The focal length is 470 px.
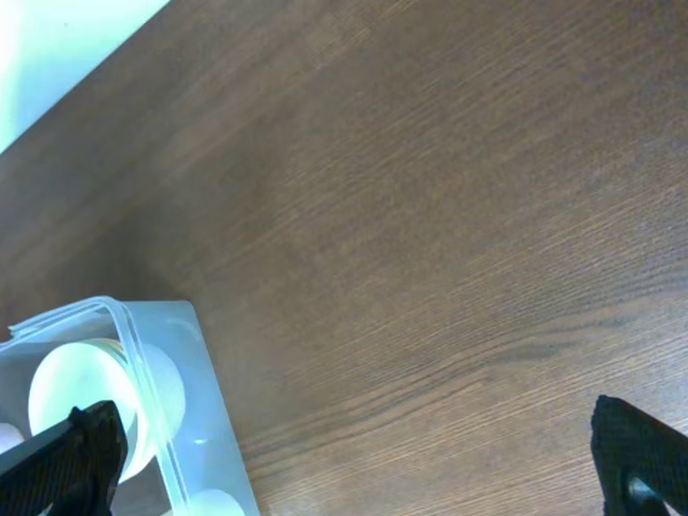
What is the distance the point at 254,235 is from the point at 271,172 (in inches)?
2.19

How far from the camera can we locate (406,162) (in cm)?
35.4

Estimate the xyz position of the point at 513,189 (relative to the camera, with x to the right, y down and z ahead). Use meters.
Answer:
(0.120, -0.048, 0.327)

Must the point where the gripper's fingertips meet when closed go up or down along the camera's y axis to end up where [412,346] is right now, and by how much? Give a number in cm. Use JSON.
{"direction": "down", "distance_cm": 3.2}

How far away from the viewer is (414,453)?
1.154 feet

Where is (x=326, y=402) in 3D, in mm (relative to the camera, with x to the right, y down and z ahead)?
(-14, 116, 376)

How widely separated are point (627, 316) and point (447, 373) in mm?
126

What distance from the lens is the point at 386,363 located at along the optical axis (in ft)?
1.179

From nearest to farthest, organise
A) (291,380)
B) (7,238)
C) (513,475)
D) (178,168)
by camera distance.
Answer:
(513,475) < (291,380) < (178,168) < (7,238)

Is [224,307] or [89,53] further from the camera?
[89,53]

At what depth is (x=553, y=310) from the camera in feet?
1.045

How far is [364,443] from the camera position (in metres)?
0.365

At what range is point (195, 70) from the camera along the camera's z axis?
421 mm

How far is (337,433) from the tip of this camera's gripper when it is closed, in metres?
0.298

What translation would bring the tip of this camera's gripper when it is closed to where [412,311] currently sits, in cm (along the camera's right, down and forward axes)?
(5.1, 0.6, 25.7)

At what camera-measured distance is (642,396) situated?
0.984ft

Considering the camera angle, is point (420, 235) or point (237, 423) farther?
point (237, 423)

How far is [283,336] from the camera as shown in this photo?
0.390m

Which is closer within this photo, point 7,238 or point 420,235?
point 420,235

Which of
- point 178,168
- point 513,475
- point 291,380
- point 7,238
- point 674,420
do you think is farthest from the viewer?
point 7,238

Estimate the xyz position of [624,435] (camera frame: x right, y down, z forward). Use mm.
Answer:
(50, 32, 83)

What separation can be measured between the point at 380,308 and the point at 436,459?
0.119 metres

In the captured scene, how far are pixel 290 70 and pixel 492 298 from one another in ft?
0.807

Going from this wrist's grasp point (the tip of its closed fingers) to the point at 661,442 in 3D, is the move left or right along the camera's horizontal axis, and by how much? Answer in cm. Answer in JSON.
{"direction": "right", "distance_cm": 5.1}

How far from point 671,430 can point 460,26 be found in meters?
0.332

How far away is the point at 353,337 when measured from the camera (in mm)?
369

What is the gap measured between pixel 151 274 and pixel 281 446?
0.198 m
